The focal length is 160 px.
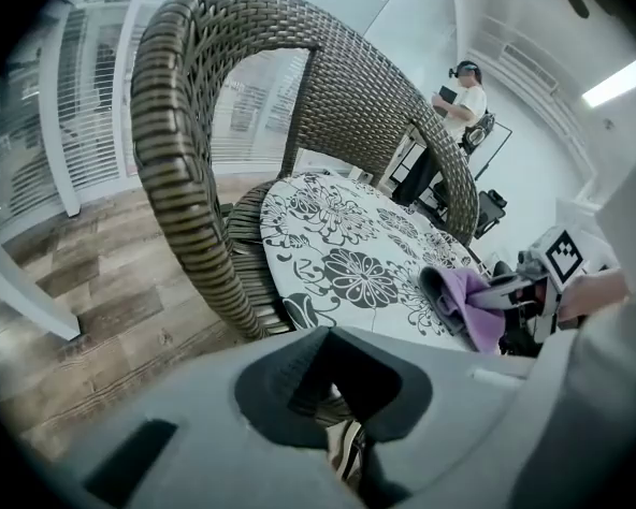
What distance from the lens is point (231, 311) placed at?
0.07 m

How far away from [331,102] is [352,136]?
8.2 centimetres

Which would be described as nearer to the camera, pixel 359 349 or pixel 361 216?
pixel 359 349

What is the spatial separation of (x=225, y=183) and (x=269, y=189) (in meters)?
0.81

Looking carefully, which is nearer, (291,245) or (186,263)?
(186,263)

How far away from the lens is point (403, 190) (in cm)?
141.3

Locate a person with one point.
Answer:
(462, 96)

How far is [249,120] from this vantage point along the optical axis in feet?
2.44

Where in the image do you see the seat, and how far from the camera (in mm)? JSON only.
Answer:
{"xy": [349, 246], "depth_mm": 180}

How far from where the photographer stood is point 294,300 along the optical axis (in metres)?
0.11

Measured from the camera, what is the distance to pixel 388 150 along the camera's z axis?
1.027 feet

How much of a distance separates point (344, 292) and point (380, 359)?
2.83 inches

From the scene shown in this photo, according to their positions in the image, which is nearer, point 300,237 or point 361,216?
point 300,237

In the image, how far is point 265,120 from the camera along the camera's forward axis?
2.604 feet

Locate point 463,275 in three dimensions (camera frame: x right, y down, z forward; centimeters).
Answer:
(20.7, 3.2, 18.2)

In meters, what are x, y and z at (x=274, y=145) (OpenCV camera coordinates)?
(-0.305, -0.737, 0.964)

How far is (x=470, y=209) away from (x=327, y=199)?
33.6 cm

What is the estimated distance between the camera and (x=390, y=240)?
238 mm

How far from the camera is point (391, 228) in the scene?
0.27 metres

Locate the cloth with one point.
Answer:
(473,304)
